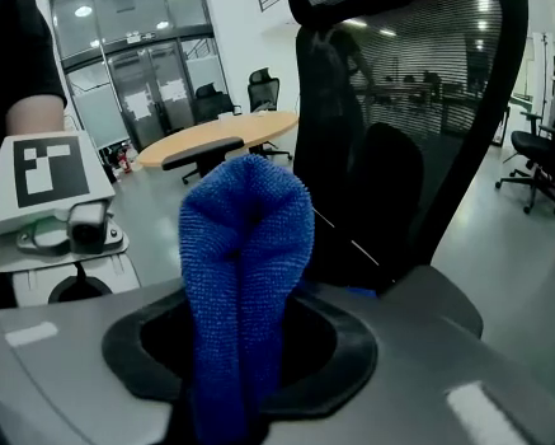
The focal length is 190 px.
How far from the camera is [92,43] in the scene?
1606 mm

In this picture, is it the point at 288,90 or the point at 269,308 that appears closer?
the point at 269,308

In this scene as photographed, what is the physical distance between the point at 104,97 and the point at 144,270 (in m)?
3.930

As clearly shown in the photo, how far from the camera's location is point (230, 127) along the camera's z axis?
1000mm

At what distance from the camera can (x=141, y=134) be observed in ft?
10.482

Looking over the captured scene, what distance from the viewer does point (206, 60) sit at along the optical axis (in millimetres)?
3245

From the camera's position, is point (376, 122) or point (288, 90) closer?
point (376, 122)

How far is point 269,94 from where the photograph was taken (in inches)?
77.20

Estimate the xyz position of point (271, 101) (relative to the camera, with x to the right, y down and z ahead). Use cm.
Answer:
(-3.7, -143.5, 199.0)

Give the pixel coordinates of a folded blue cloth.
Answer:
(247, 224)

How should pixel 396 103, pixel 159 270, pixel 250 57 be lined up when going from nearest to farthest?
pixel 396 103 < pixel 159 270 < pixel 250 57

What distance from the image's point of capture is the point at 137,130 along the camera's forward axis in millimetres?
3106

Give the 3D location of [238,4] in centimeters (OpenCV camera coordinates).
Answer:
(-71.0, -506.6, 263.4)

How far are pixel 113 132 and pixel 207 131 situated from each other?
12.164 feet

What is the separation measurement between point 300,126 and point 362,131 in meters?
0.220

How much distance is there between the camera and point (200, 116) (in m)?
2.085

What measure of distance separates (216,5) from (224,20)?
1.391 feet

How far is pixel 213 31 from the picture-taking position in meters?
2.867
